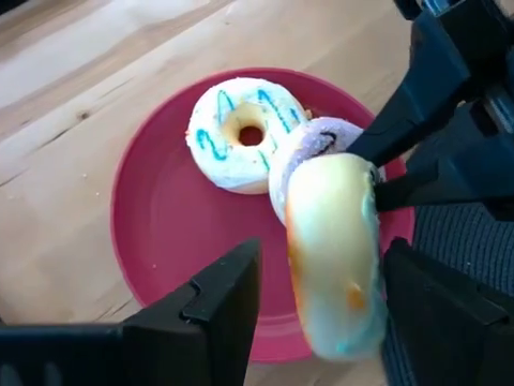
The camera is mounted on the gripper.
### Please give the three-axis offset from the jaws to the cream donut seen at (243, 131). Answer in mm.
48 left, 15 up and 148 forward

### How much space is there between your fingertips and the red plate seen at (166, 224)? Answer in mm. Digits only.
165

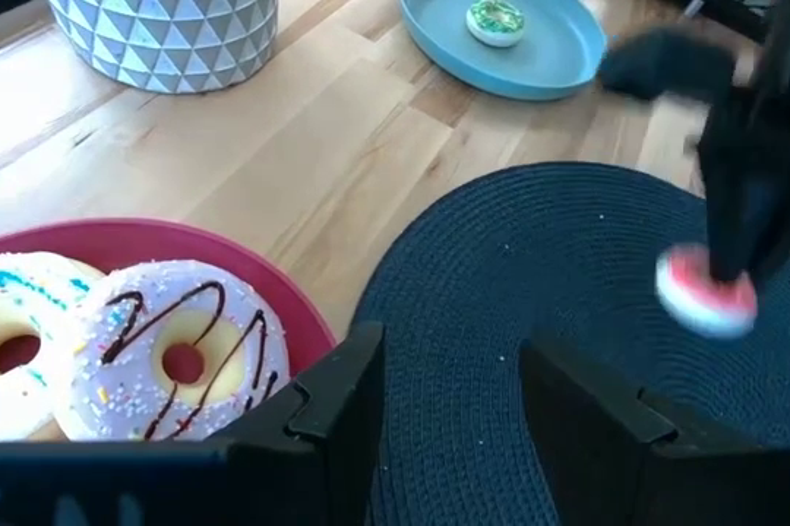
### Please give the three-axis offset from the jaws to the pink-sprinkled seen at (180, 364). Answer in mm.
103 left, 43 down and 64 forward

